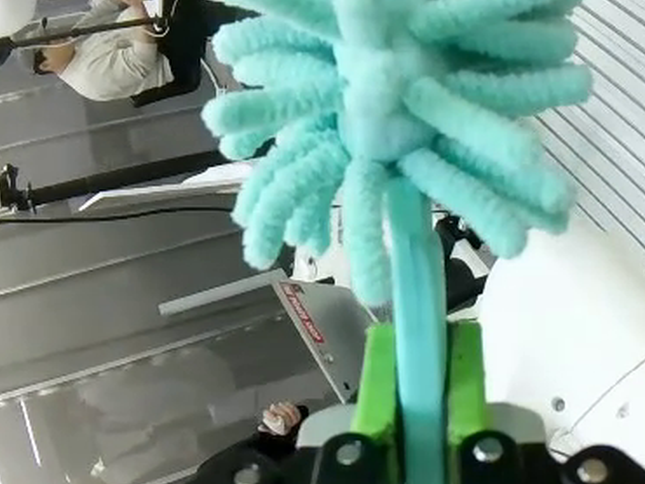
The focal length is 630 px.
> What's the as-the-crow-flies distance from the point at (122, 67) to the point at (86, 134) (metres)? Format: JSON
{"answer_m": 1.37}
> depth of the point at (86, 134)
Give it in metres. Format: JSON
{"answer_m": 3.96}
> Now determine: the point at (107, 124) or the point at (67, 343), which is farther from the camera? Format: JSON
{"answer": "point at (107, 124)"}
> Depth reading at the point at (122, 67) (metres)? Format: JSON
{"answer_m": 2.76}
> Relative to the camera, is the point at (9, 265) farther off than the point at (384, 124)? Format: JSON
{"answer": true}
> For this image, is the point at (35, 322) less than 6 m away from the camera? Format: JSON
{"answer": true}
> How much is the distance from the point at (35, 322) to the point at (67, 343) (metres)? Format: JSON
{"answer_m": 0.22}
